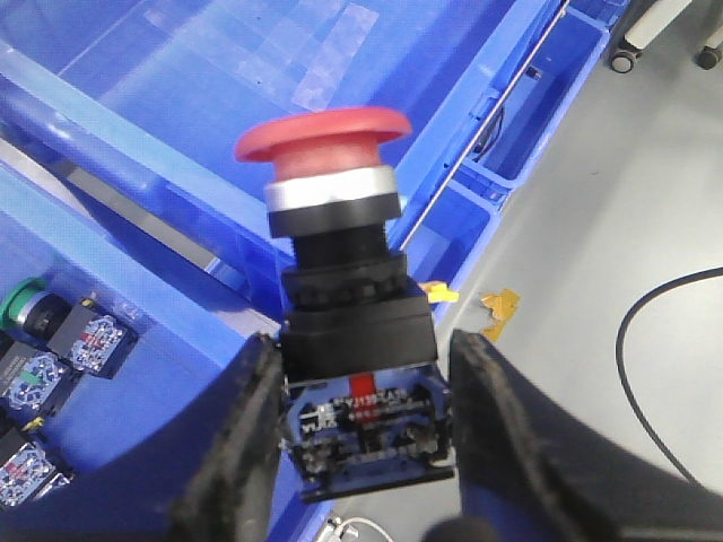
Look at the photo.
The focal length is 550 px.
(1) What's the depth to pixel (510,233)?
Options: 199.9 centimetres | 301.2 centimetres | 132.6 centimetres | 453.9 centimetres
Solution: 132.6 centimetres
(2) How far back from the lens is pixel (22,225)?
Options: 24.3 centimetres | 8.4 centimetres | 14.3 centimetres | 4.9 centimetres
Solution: 24.3 centimetres
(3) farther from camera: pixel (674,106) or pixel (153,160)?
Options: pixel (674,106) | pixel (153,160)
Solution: pixel (674,106)
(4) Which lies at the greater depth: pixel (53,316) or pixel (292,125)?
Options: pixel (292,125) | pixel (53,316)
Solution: pixel (53,316)
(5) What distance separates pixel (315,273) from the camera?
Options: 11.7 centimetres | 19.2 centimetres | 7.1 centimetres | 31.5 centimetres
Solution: 11.7 centimetres
